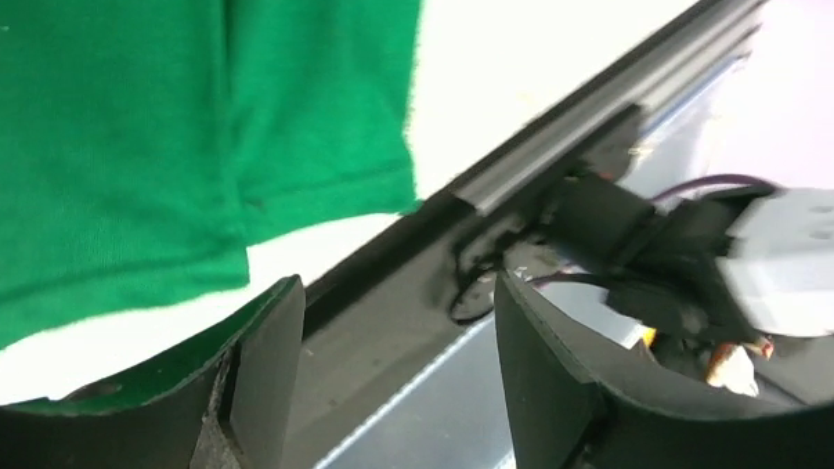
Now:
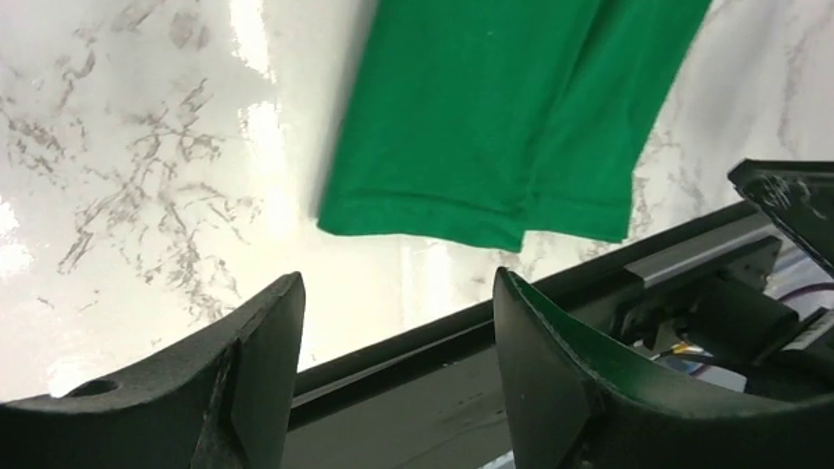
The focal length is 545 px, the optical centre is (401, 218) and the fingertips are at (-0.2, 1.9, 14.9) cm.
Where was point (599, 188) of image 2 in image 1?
[356, 159]
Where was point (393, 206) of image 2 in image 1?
[1, 318]
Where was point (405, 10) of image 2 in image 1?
out of view
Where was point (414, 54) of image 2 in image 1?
out of view
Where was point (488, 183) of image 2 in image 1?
[154, 226]
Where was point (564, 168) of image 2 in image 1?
[287, 155]
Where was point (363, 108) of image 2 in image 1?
out of view
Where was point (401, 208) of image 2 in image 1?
[18, 313]
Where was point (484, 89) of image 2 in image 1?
[60, 112]
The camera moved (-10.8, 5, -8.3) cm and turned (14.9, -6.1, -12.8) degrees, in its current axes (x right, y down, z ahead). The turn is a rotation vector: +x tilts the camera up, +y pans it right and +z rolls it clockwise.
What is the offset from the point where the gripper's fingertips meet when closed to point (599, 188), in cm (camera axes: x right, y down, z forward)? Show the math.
Match in image 1: (356, 159)
Lens distortion: small
Without the rotation = (356, 159) rotated by (-14.9, 6.1, 12.8) degrees = (412, 298)
Parallax in x = 412 - 599 = -187 px
Pixels from centre = 412 - 401 = 11 px
Depth = (focal length * move right - pixels from centre * move ahead) / parallax = (545 * (-10.8) - 11 * (-8.3)) / (-187) = (-5886 - (-91.3)) / (-187) = -5794.7 / (-187) = 31.0 cm
Right of the camera = (x - centre x) * depth / focal length = (599 - 401) * 31.0 / 545 = 11.3 cm
Down from the camera = (y - centre y) * depth / focal length = (188 - 218) * 31.0 / 545 = -1.7 cm
Offset = (right, down, depth) - fingertips = (11.3, -1.7, 31.0) - (-0.2, 1.9, 14.9) = (11.5, -3.6, 16.1) cm
Between the fingers? no
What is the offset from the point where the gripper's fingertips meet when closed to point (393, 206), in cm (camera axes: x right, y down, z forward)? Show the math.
Match in image 1: (1, 318)
Lens distortion: small
Without the rotation = (1, 318) rotated by (-14.9, 6.1, 12.8) degrees = (36, 373)
Parallax in x = 36 - 393 = -357 px
Pixels from centre = 36 - 401 = -365 px
Depth = (focal length * move right - pixels from centre * move ahead) / parallax = (545 * (-10.8) - (-365) * (-8.3)) / (-357) = (-5886 - 3029.5) / (-357) = -8915.5 / (-357) = 25.0 cm
Right of the camera = (x - centre x) * depth / focal length = (393 - 401) * 25.0 / 545 = -0.4 cm
Down from the camera = (y - centre y) * depth / focal length = (206 - 218) * 25.0 / 545 = -0.6 cm
Offset = (right, down, depth) - fingertips = (-0.4, -0.6, 25.0) - (-0.2, 1.9, 14.9) = (-0.2, -2.5, 10.1) cm
Between the fingers? no
